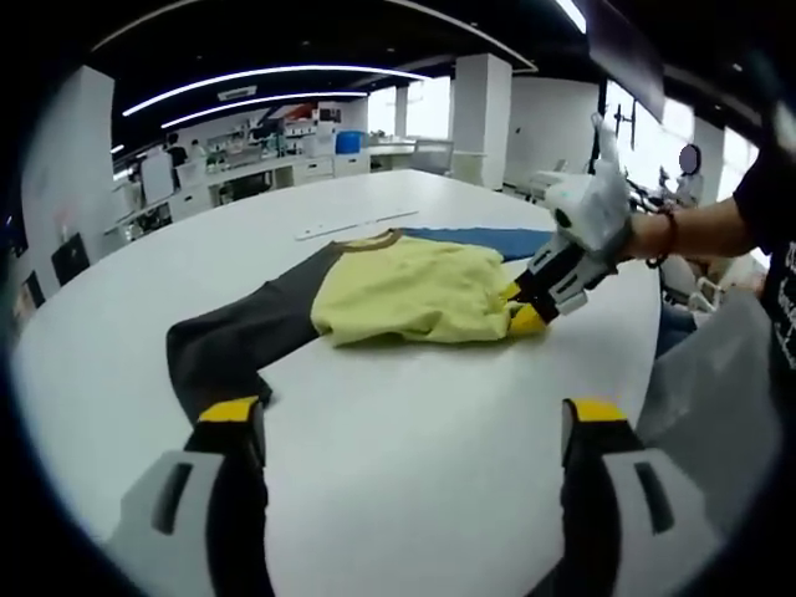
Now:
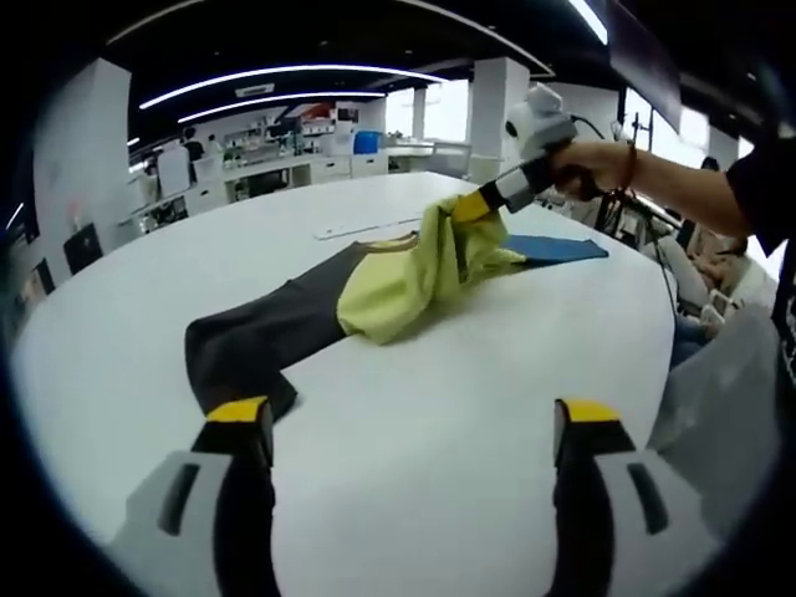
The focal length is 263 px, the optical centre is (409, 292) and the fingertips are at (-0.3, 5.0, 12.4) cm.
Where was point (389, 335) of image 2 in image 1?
[365, 334]
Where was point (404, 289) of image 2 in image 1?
[379, 287]
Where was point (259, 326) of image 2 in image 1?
[237, 328]
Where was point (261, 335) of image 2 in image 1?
[239, 337]
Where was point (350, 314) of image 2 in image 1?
[324, 314]
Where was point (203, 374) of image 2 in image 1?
[184, 377]
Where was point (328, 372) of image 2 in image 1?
[304, 372]
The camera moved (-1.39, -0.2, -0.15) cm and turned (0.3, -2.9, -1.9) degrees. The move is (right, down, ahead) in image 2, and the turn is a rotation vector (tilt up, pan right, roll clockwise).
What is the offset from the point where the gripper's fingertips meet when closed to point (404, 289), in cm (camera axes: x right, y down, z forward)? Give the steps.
In image 1: (379, 287)
Lens distortion: too large to triangulate
Depth by eye: about 30.8 cm
Right of the camera = (x - centre x) * depth / focal length = (404 - 409) * 30.8 / 263 = -0.6 cm
Down from the camera = (y - centre y) * depth / focal length = (289 - 292) * 30.8 / 263 = -0.4 cm
From the fingertips = (right, down, depth) - fingertips = (-0.6, -0.4, 30.8) - (-0.3, 5.0, 12.4) = (-0.3, -5.4, 18.4) cm
Between the fingers? no
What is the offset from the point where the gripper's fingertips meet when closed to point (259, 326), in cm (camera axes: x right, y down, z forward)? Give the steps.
In image 1: (237, 328)
Lens distortion: too large to triangulate
Depth by eye: about 26.3 cm
Right of the camera: about -17.2 cm
Down from the camera: about 3.9 cm
From the fingertips = (right, down, depth) - fingertips = (-17.2, 3.9, 26.3) - (-0.3, 5.0, 12.4) = (-16.9, -1.1, 13.9) cm
Between the fingers? no
